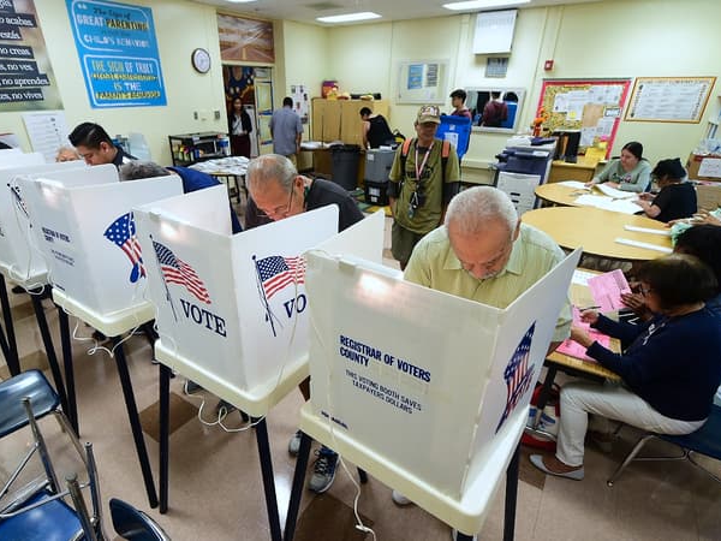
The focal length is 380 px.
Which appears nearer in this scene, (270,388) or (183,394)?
(270,388)

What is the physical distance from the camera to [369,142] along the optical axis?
21.2 feet

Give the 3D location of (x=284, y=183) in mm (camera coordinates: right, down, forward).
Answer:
(-289, -323, 1394)

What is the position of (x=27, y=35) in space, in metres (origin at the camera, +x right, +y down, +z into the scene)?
(-3.46, -2.43, 3.69)

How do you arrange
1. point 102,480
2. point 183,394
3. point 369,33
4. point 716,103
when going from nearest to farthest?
point 102,480 → point 183,394 → point 716,103 → point 369,33

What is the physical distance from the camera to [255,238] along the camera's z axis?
0.88 metres

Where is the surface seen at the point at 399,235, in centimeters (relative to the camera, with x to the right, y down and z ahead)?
(29, -28, 298)

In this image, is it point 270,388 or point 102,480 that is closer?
point 270,388

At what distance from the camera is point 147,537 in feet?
2.43

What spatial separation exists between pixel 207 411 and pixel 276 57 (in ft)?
21.8

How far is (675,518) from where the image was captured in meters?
1.70

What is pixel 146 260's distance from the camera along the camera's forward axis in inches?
42.3

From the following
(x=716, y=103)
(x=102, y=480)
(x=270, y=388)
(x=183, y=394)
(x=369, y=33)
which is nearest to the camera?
(x=270, y=388)

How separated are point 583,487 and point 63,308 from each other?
238 centimetres

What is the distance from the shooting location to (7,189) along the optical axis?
58.0 inches

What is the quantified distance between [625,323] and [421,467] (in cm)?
149

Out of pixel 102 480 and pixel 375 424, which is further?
pixel 102 480

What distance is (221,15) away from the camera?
568 cm

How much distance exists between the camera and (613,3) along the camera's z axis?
5340 mm

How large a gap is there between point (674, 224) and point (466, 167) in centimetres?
429

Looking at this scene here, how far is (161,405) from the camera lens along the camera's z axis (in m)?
1.32

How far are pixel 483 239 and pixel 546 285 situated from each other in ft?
1.19

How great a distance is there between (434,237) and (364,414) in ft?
2.40
